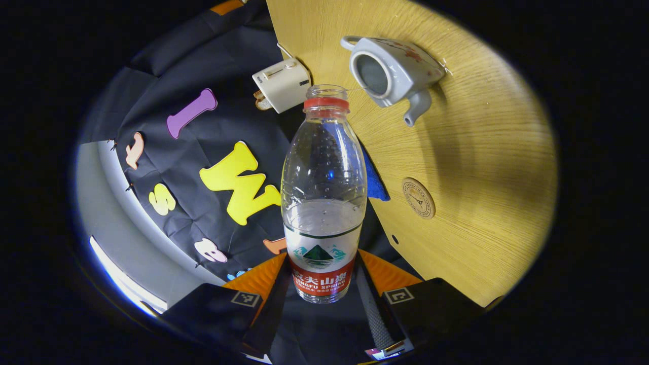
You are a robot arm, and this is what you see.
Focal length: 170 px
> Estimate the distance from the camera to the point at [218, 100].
52.7 centimeters
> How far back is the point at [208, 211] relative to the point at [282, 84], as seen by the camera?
28.9 centimeters
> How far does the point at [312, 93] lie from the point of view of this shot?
8.7 centimeters
